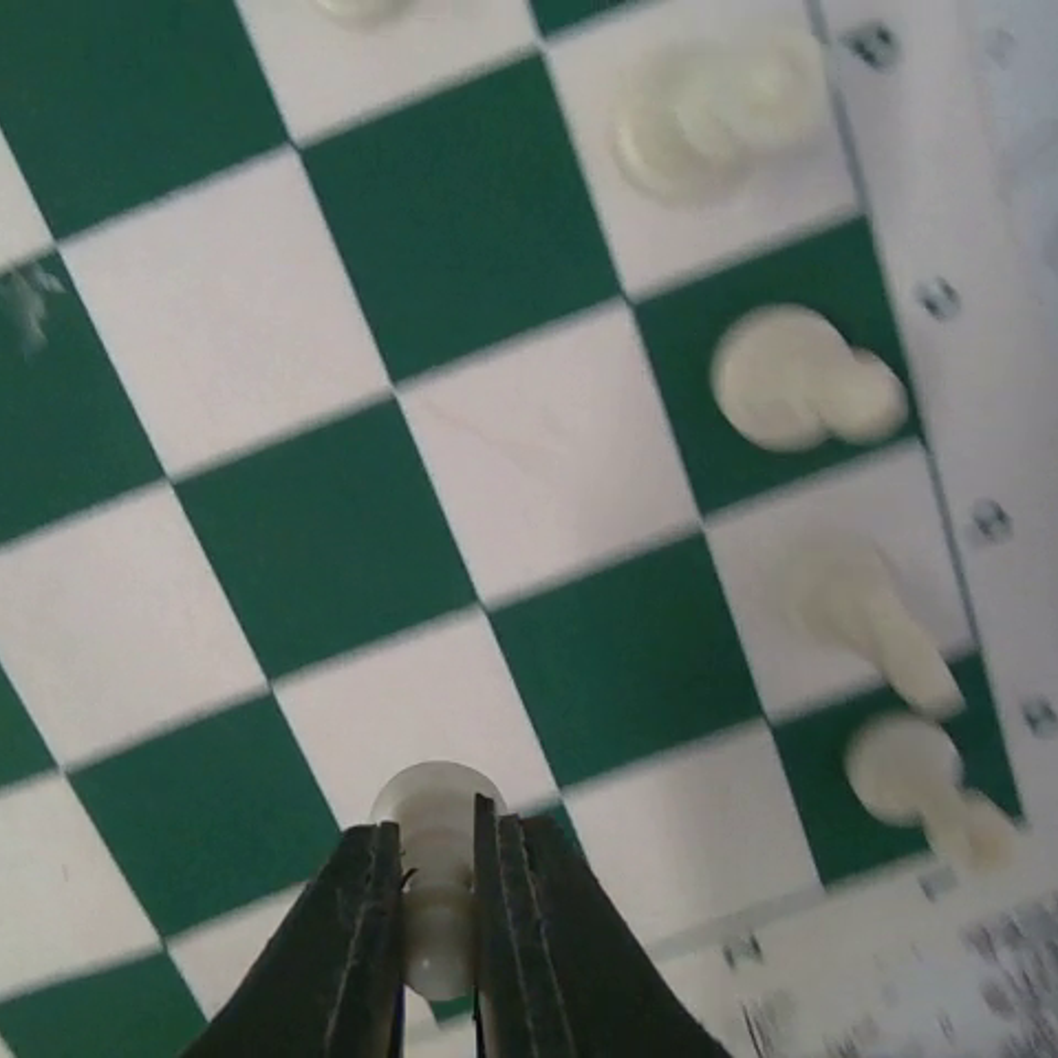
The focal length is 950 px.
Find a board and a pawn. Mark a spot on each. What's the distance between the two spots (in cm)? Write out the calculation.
Board: at (131, 472), depth ≈ 14.4 cm
Pawn: at (902, 754), depth ≈ 15.9 cm
Offset in the image plane ≈ 13.3 cm
Depth offset = 15.9 − 14.4 = 1.5 cm
Distance = √(offset in the image plane² + depth offset²) = √(13.3² + 1.5²) = 13.4 cm
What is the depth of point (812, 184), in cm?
13.7
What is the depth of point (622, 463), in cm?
14.7
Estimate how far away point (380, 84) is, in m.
0.13
